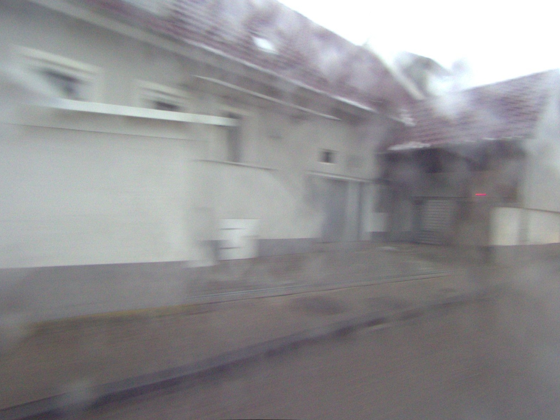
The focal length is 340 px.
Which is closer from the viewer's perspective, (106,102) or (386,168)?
(106,102)

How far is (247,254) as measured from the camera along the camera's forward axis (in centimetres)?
809

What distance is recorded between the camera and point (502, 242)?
33.4 ft

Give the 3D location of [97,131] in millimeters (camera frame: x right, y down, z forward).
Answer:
(-2132, -885, 3933)

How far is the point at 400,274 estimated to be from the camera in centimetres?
725

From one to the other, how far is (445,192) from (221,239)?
33.2 feet

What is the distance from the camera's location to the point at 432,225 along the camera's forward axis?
46.7 ft

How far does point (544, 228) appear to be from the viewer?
12212mm

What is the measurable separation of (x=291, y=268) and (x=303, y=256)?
155cm

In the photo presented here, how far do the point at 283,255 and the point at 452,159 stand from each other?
10708mm

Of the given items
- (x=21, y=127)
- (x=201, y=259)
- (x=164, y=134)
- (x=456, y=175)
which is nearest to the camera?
(x=21, y=127)

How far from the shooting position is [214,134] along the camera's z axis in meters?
8.71

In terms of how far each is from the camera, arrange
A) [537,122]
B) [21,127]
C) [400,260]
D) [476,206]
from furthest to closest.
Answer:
[476,206] > [537,122] > [400,260] > [21,127]

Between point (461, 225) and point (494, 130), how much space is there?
563 cm

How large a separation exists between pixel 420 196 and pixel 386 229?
10.2 ft

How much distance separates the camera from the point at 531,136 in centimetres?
1087

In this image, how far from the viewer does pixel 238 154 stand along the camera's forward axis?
31.3 feet

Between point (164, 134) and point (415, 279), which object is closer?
point (164, 134)

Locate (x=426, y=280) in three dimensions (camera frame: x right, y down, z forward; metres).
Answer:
(2.95, 1.37, 7.10)

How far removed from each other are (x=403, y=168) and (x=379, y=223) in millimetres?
2837

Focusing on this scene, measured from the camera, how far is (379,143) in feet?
43.7

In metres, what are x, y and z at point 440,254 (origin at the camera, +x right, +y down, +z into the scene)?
(4.74, 1.28, 10.46)

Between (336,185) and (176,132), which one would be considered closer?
(176,132)
